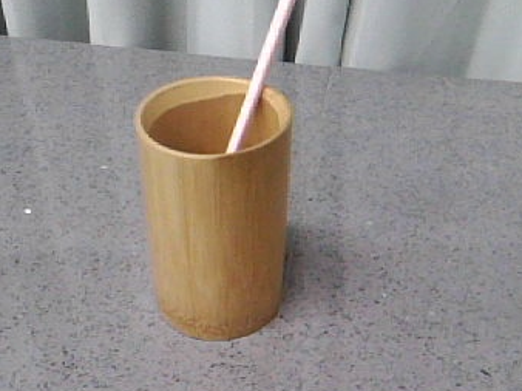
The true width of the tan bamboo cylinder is 0.08 m.
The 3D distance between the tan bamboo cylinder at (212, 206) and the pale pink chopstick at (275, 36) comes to 0.10 m.
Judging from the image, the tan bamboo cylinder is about 0.15 m long.
